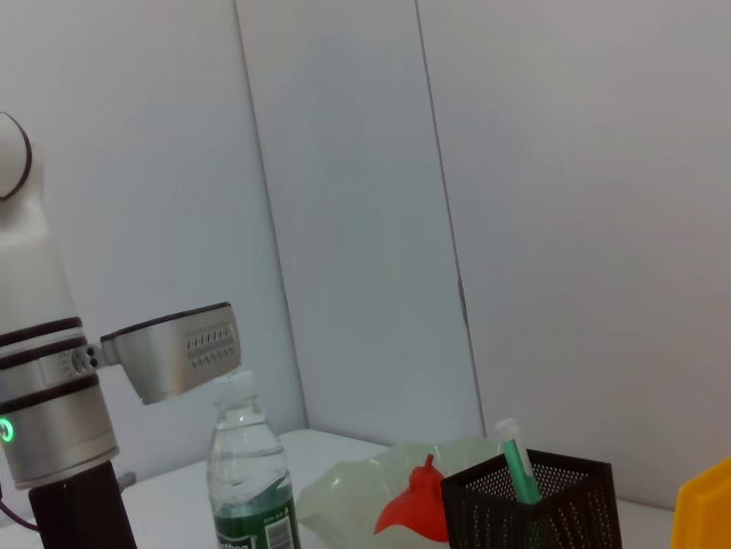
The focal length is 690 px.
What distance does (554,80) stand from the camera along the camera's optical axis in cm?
59.6

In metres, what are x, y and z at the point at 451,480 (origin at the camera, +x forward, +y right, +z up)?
(0.419, 0.047, -0.124)

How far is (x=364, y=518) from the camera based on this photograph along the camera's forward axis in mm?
612

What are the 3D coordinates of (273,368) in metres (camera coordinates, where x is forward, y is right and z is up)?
(1.048, -0.152, -0.141)

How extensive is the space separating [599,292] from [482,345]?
0.160 metres

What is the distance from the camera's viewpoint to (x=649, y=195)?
1.788 feet

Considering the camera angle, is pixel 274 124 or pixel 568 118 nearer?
pixel 568 118

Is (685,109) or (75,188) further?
(75,188)

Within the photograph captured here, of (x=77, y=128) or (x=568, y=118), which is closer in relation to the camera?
(x=568, y=118)

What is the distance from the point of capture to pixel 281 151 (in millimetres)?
990

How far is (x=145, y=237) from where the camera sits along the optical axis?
943 millimetres

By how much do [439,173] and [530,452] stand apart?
361 millimetres

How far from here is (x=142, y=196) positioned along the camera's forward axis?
3.093ft

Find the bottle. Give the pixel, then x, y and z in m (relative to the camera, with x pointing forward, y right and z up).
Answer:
[248, 480], at (0.492, -0.088, -0.145)

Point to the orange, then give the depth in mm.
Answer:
[414,509], 520 mm

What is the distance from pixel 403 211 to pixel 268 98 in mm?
331

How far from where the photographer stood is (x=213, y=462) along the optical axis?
504mm

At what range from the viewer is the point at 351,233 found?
2.899 ft

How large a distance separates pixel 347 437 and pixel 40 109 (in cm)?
58.4
